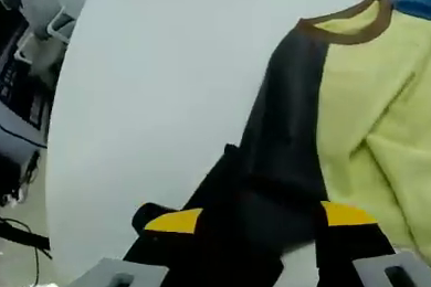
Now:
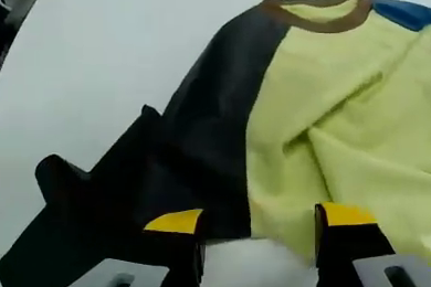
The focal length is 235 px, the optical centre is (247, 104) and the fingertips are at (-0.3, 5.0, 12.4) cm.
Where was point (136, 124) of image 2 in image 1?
[221, 162]
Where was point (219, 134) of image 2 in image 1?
[297, 158]
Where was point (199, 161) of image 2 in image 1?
[289, 186]
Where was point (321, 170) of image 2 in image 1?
[381, 169]
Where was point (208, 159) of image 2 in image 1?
[295, 182]
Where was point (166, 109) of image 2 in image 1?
[243, 144]
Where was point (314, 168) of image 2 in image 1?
[375, 168]
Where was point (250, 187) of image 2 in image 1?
[329, 194]
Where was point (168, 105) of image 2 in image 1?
[244, 140]
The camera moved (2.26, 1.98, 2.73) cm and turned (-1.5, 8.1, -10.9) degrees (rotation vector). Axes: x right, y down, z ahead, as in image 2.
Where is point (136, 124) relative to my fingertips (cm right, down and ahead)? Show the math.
Same point in image 1: (221, 162)
Lens distortion: too large to triangulate
Estimated depth ≈ 14.7 cm
Right of the camera ≈ -7.5 cm
Down from the camera ≈ 1.4 cm
Offset = (right, down, depth) - fingertips = (-7.5, 1.4, 14.7) - (-0.3, 5.0, 12.4) = (-7.2, -3.6, 2.3) cm
Between the fingers? no
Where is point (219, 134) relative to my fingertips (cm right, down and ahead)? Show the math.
Same point in image 1: (297, 158)
Lens distortion: small
Corrected for the turn = (297, 158) rotated by (1.5, -8.1, 10.9) degrees = (253, 156)
Parallax in x = 253 - 219 = 34 px
Pixels from centre = 253 - 247 = 6 px
Depth = (focal length × move right - pixels from centre × move ahead) / parallax = (235 × 2.26 - 6 × 2.73) / 34 = (531.1 - 16.38) / 34 = 514.72 / 34 = 15.1 cm
Right of the camera = (x - centre x) × depth / focal length = (219 - 247) × 15.1 / 235 = -1.8 cm
Down from the camera = (y - centre y) × depth / focal length = (134 - 104) × 15.1 / 235 = 1.9 cm
Offset = (right, down, depth) - fingertips = (-1.8, 1.9, 15.1) - (-0.3, 5.0, 12.4) = (-1.5, -3.1, 2.7) cm
Between the fingers? no
